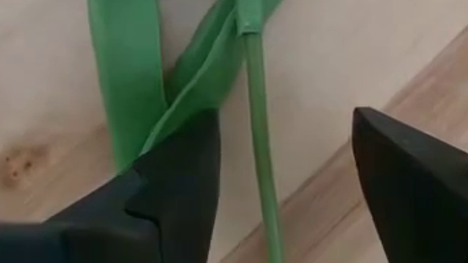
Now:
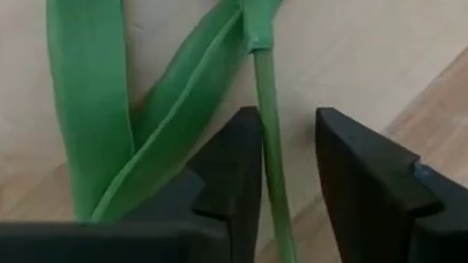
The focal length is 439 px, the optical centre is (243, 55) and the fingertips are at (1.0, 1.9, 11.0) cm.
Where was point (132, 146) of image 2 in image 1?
[167, 107]
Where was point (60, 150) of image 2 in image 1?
[100, 112]
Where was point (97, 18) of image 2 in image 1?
out of view
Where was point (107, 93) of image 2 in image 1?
[143, 64]
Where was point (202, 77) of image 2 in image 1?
[221, 50]
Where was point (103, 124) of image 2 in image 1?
[140, 89]
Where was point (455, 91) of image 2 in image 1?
[460, 62]
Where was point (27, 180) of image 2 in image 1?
[71, 138]
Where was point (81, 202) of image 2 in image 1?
[122, 157]
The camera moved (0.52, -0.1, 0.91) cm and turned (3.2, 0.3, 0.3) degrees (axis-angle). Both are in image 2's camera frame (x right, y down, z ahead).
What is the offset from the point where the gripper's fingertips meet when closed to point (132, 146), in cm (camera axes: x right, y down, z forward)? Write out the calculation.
Same point in image 1: (167, 107)
Lens distortion: small
Corrected for the turn = (167, 107) rotated by (-3.2, -0.3, -0.3) degrees = (164, 133)
Shift in x = 164 - 132 = 32 px
Pixels from centre = 164 - 243 = -79 px
Depth = (focal length · move right - pixels from centre · move ahead) / shift = (439 · 0.52 - (-79) · 0.91) / 32 = (228.28 - (-71.89)) / 32 = 300.17 / 32 = 9.4 cm
Right of the camera = (x - centre x) · depth / focal length = (132 - 243) · 9.4 / 439 = -2.4 cm
Down from the camera = (y - centre y) · depth / focal length = (146 - 55) · 9.4 / 439 = 1.9 cm
From the fingertips = (right, down, depth) - fingertips = (-2.4, 1.9, 9.4) - (1.0, 1.9, 11.0) = (-3.4, 0.0, -1.6) cm
Between the fingers? maybe
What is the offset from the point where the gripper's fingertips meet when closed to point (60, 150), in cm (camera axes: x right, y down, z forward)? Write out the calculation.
Same point in image 1: (100, 112)
Lens distortion: small
Corrected for the turn = (100, 112) rotated by (-3.2, -0.3, -0.3) degrees = (97, 138)
Shift in x = 97 - 60 = 37 px
Pixels from centre = 97 - 243 = -146 px
Depth = (focal length · move right - pixels from centre · move ahead) / shift = (439 · 0.52 - (-146) · 0.91) / 37 = (228.28 - (-132.86)) / 37 = 361.14 / 37 = 9.8 cm
Right of the camera = (x - centre x) · depth / focal length = (60 - 243) · 9.8 / 439 = -4.1 cm
Down from the camera = (y - centre y) · depth / focal length = (150 - 55) · 9.8 / 439 = 2.1 cm
From the fingertips = (right, down, depth) - fingertips = (-4.1, 2.1, 9.8) - (1.0, 1.9, 11.0) = (-5.1, 0.2, -1.2) cm
Between the fingers? no
